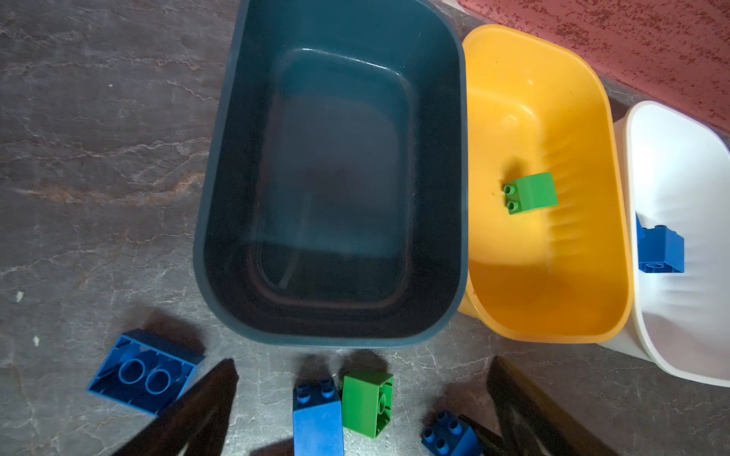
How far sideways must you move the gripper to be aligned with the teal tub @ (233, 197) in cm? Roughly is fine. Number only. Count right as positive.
-9
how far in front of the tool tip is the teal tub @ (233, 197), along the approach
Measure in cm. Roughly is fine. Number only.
10
